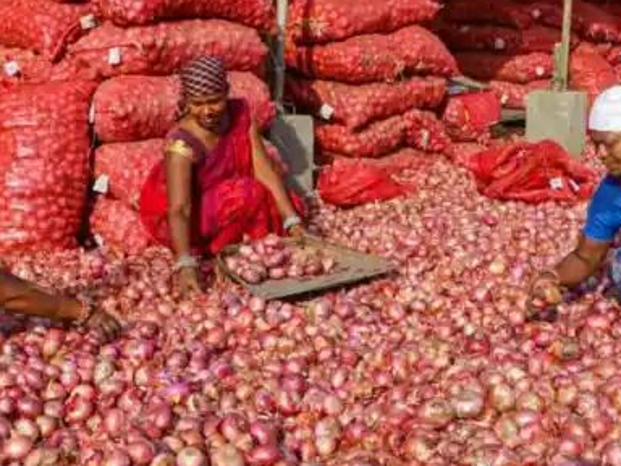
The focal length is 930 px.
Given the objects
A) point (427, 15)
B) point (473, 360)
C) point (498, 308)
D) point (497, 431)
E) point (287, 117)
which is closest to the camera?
point (497, 431)

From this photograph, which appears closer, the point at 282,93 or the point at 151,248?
the point at 151,248

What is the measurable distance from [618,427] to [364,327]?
131 cm

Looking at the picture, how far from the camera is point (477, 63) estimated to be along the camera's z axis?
31.4 ft

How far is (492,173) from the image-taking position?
6.86 meters

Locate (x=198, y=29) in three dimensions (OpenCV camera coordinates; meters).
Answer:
(-0.66, -1.18, 5.48)

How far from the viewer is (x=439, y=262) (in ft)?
16.3

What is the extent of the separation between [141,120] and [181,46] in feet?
1.74

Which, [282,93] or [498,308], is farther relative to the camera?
[282,93]

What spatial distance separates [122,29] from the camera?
17.2 feet

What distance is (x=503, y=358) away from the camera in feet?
11.2

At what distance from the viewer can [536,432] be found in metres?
2.81

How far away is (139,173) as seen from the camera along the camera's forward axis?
5.06 meters

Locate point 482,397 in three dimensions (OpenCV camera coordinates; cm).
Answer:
(56, 54, 307)

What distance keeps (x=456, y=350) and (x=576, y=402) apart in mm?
663

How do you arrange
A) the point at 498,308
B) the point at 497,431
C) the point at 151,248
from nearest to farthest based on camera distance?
1. the point at 497,431
2. the point at 498,308
3. the point at 151,248

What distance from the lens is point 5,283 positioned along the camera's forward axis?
3106 millimetres

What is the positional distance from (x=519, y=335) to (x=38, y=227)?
2527 mm

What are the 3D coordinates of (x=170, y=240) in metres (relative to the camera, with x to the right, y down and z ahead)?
(-0.70, 0.04, 4.66)

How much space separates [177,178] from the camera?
445 cm

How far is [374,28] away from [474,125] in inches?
55.5

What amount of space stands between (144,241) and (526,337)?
2153 millimetres
